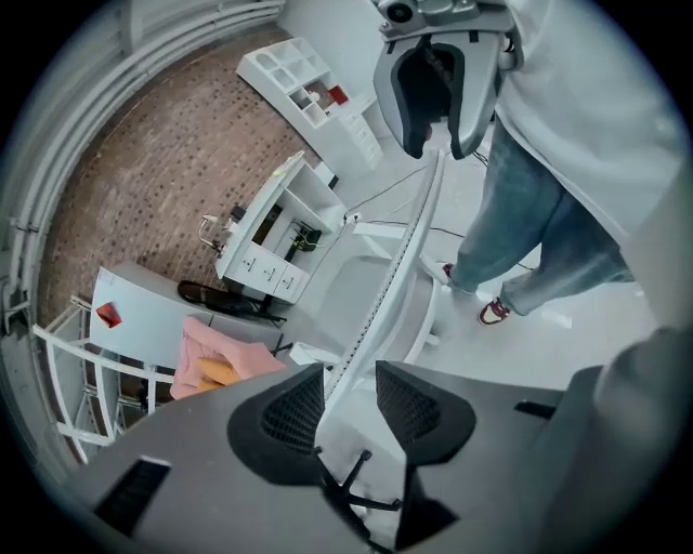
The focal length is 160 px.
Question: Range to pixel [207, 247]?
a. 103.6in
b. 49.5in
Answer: b

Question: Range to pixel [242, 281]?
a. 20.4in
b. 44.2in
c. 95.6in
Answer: b

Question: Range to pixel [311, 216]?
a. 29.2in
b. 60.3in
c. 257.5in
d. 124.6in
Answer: b

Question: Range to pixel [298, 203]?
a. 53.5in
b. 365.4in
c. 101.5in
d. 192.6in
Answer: a

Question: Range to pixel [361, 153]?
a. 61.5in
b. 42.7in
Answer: a

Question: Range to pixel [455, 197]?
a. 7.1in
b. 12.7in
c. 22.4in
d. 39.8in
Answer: d

